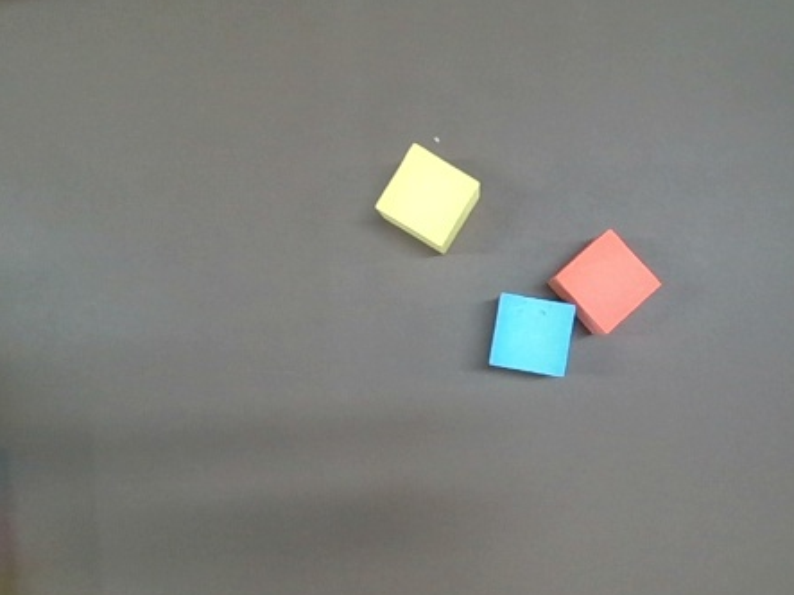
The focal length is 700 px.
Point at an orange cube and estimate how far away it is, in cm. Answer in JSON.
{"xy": [608, 282], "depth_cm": 55.0}
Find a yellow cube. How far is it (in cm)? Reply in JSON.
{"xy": [429, 199], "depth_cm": 54.9}
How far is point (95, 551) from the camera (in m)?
0.63
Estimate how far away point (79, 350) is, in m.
0.62
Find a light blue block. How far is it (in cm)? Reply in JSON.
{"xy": [533, 327], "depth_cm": 55.5}
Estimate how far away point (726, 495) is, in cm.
61.3
